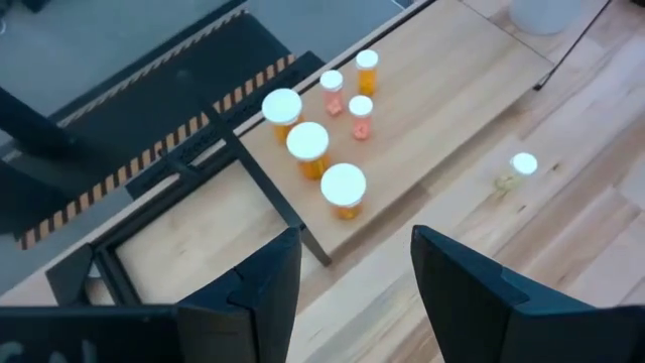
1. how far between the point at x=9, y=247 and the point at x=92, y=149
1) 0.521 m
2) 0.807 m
1
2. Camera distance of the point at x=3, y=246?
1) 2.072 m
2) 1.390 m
2
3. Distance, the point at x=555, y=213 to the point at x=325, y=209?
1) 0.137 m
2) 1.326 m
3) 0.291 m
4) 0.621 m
3
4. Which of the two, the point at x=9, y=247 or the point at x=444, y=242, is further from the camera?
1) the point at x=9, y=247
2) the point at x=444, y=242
1
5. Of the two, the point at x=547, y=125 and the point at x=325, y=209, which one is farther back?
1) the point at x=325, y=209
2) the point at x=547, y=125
2
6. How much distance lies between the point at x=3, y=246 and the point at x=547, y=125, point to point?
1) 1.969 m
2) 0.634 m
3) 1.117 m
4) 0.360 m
1
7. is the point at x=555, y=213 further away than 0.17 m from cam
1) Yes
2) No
1
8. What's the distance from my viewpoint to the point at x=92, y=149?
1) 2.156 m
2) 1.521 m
2
